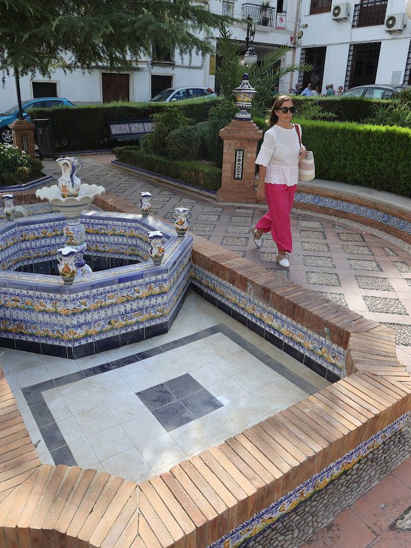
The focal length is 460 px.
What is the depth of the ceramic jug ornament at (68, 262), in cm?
354.1
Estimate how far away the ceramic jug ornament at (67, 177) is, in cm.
436.3
